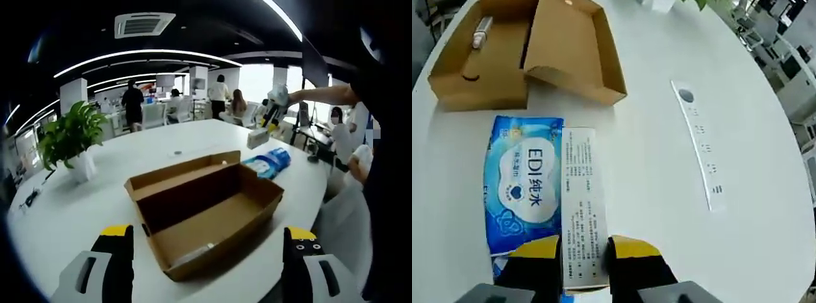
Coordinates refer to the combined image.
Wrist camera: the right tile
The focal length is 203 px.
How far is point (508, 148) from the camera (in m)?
0.257
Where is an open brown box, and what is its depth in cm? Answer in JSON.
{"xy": [485, 59], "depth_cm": 35.7}
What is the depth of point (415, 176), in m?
0.244
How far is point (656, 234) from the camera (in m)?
0.270
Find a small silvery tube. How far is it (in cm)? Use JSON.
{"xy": [481, 29], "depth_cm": 36.0}
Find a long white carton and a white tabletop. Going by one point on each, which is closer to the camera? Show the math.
Long white carton: pixel (584, 200), depth ≈ 12.2 cm
White tabletop: pixel (662, 161), depth ≈ 32.2 cm
Compare the depths: 12.2 < 32.2
Closer to the camera: long white carton
